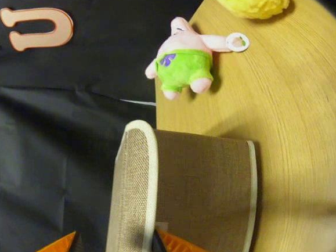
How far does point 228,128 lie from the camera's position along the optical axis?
1.222 ft

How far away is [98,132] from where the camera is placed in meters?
0.980

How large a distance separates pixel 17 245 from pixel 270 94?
1.171 metres

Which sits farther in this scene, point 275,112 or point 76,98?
point 76,98

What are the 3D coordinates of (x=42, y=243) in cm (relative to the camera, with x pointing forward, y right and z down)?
(59.7, -57.2, 64.6)

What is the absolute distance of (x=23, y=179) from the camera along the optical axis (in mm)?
707

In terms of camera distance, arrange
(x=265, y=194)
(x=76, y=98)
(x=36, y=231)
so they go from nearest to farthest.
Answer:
(x=265, y=194)
(x=36, y=231)
(x=76, y=98)

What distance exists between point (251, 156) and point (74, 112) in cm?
94.6

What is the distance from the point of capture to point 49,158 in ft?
2.632

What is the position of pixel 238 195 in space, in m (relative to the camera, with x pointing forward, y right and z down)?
(0.216, 0.095, 0.093)

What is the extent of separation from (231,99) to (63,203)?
868 mm

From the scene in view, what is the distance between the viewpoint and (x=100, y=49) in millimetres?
776

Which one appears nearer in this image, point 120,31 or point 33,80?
point 120,31

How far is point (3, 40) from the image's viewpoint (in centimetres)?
55.7

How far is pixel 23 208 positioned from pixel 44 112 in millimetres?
624

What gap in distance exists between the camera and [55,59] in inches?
30.84

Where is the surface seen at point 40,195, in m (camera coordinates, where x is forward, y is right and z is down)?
(0.709, -0.602, 0.383)

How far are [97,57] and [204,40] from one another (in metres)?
0.615

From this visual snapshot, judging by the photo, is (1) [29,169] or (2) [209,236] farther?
(1) [29,169]

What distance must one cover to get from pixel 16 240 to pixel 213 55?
1.187 meters

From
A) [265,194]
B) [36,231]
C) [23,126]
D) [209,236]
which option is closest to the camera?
[209,236]

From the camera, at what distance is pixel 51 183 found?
2.477 ft

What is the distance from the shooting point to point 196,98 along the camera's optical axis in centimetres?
50.3
